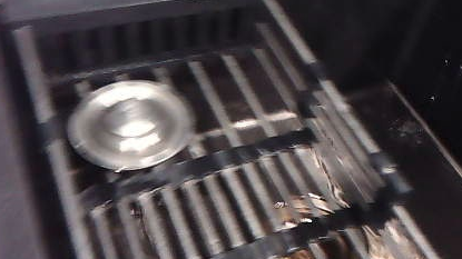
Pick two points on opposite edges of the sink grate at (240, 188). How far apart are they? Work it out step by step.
Actual size: about 19.6 cm
Endpoints: (72, 235), (378, 150)
Size in pixels = sqrt((378 - 72)^2 + (235 - 150)^2) = 318 px
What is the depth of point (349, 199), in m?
0.389
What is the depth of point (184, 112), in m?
0.404
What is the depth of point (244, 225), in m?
0.369
